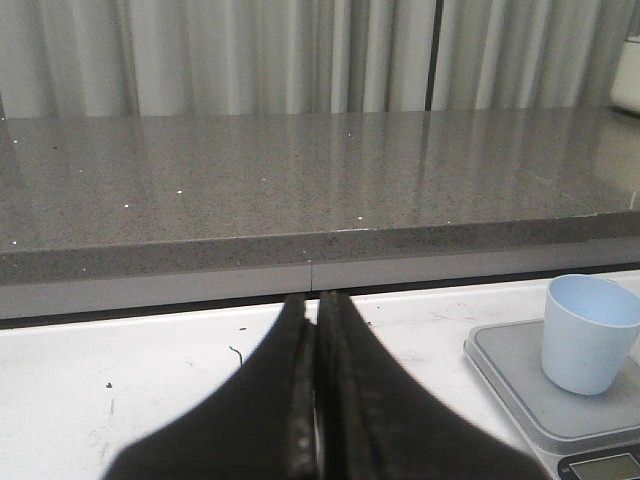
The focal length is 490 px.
is point (x=292, y=213) more distant from the lens than point (x=193, y=68)
(A) No
(B) Yes

(A) No

Please identify which of point (x=364, y=383) and point (x=599, y=202) is nearest the camera.
(A) point (x=599, y=202)
(B) point (x=364, y=383)

(B) point (x=364, y=383)

Please compute the straight-line distance between point (x=599, y=202) and point (x=292, y=213).
(A) 255.9 cm
(B) 140.1 cm
(C) 42.0 cm
(D) 76.7 cm

(C) 42.0 cm

From where the camera sits, does point (x=525, y=95) lie nearer than point (x=353, y=398)?
(A) Yes
(B) No

(B) No

How far does the camera sit from point (x=425, y=407)?
(A) 7.2 cm
(B) 12.1 cm

(A) 7.2 cm

Length of the straight line joining point (x=525, y=95) and point (x=193, y=68)?
(A) 82.6 cm
(B) 52.3 cm

(A) 82.6 cm

